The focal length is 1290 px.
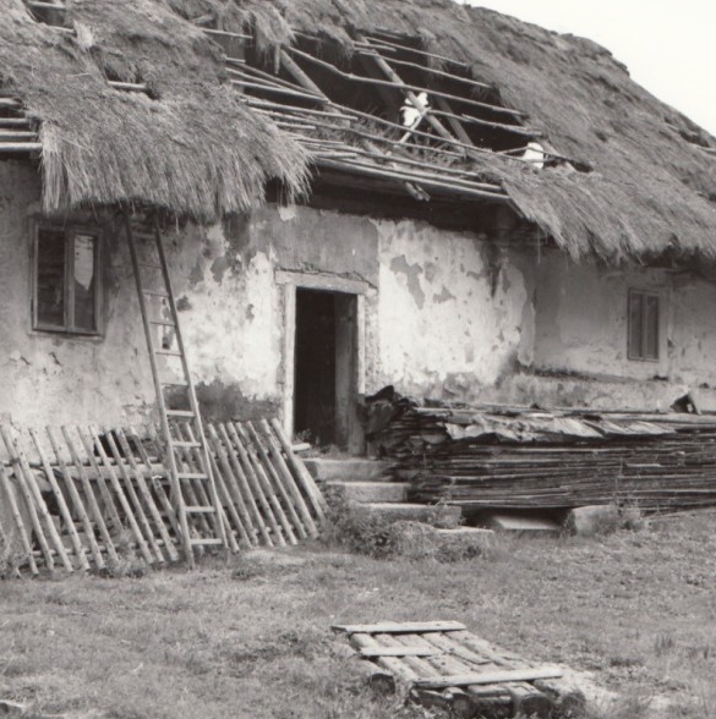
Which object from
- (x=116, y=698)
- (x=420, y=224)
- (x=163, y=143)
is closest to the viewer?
(x=116, y=698)

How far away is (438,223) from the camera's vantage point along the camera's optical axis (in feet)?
42.9

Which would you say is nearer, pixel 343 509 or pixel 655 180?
pixel 343 509

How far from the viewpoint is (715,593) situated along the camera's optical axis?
29.0 feet

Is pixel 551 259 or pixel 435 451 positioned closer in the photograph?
pixel 435 451

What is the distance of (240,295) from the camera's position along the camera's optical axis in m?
11.4

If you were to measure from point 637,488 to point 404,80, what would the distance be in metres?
5.33

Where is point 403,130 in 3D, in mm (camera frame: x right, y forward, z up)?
(452, 13185, 2323)

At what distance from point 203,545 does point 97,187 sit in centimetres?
276

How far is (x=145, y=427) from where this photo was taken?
34.9 ft

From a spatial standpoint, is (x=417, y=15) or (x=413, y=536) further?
(x=417, y=15)

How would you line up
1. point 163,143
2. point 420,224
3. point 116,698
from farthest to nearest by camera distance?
point 420,224 > point 163,143 > point 116,698

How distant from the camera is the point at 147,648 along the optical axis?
6.32m

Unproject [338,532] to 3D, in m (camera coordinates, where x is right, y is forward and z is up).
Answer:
(-0.16, 10.20, -1.37)

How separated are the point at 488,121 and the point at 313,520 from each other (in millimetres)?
5705

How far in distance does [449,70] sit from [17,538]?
8.19 m

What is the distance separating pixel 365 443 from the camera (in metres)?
12.2

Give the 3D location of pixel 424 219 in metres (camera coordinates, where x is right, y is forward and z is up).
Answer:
(0.65, 12.95, 1.39)

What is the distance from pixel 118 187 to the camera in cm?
929

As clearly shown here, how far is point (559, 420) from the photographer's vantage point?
1171 centimetres

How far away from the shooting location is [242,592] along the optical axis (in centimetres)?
814

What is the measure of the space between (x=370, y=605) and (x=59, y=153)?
396cm

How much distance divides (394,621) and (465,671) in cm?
143
